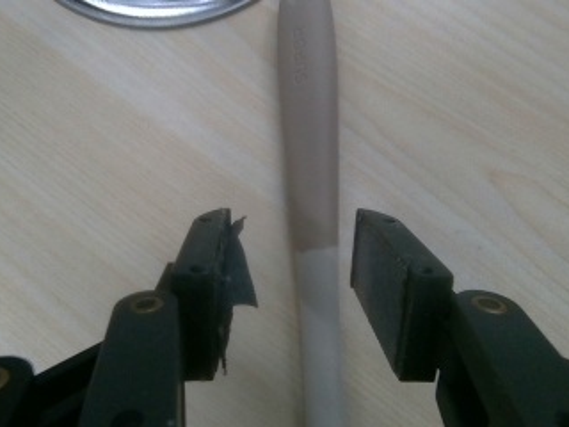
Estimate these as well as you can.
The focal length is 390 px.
(1) How far does the camera sit from point (443, 289)? In inches, please. Number only.
Solution: 2.9
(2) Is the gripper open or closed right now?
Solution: The gripper is open, with a clear gap between its two jaws.
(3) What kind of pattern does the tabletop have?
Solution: Pale wood grain
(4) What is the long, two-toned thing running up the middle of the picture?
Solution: It looks like the handle of a utensil, darker at the top and paler toward the bottom.
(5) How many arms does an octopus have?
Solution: An octopus has eight arms.
(6) Camera-to-spot at (308, 168) range? In inches, please. Number only.
Solution: 6.1
